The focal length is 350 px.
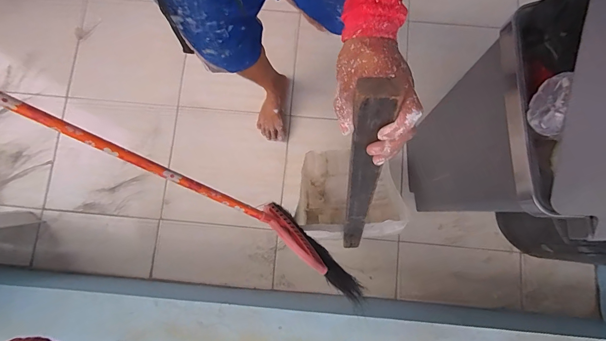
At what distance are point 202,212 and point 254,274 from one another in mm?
268

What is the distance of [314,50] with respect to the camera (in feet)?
4.023

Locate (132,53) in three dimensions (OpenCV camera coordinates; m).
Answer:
(-0.619, -0.427, 1.265)

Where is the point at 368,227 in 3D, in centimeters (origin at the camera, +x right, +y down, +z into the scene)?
(16.1, 13.9, 84.7)

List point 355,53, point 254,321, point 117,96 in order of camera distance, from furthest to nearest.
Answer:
point 117,96 > point 254,321 > point 355,53

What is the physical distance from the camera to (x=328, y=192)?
42.68 inches

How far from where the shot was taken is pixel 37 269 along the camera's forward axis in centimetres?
111.1

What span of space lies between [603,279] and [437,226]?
1.678 ft

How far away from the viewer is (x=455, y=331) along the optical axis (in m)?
0.853

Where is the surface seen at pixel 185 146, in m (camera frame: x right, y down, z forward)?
(-0.406, -0.082, 1.200)

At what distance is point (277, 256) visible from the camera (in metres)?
1.148

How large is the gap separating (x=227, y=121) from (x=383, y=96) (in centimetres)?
100.7

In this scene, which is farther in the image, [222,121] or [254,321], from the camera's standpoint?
[222,121]

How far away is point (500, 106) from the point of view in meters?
0.570

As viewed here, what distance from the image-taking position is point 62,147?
121.8cm

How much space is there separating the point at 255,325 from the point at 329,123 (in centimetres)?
64.5

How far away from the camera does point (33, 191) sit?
1193 mm

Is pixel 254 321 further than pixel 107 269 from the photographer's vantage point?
No

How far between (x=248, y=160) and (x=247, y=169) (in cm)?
3.5

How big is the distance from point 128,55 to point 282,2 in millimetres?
588

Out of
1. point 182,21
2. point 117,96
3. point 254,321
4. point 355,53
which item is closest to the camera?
point 355,53

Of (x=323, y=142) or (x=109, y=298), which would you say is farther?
(x=323, y=142)

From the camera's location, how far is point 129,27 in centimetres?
128.1
